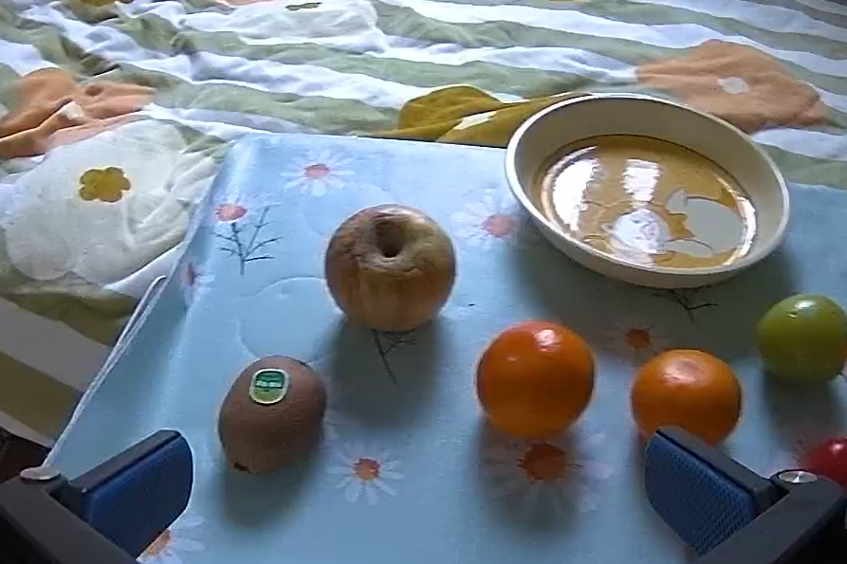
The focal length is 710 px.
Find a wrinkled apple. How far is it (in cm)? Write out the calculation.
Position in the image: (389, 266)
Endpoints: (323, 269), (455, 269)
Span in pixels = 455 - 323 = 132 px
True span ~ 7.1 cm
Distance = focal length * true span / span in pixels = 710 * 7.1 / 132 = 38.2 cm
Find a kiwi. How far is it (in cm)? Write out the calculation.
Position in the image: (270, 413)
Endpoints: (259, 473), (283, 357)
Span in pixels = sqrt((283 - 259)**2 + (473 - 357)**2) = 118 px
True span ~ 6.0 cm
Distance = focal length * true span / span in pixels = 710 * 6.0 / 118 = 36.1 cm
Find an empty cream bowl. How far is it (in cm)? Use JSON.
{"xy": [648, 191], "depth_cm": 48.7}
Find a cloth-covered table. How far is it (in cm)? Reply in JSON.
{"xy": [430, 549], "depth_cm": 31.6}
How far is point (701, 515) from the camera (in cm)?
11.3
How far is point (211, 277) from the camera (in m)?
0.449
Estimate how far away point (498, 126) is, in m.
0.844
